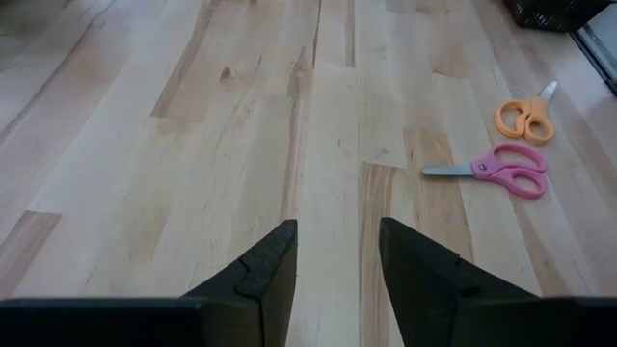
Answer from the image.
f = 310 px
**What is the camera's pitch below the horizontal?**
54 degrees

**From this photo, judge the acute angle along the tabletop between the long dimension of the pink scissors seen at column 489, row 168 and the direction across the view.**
7 degrees

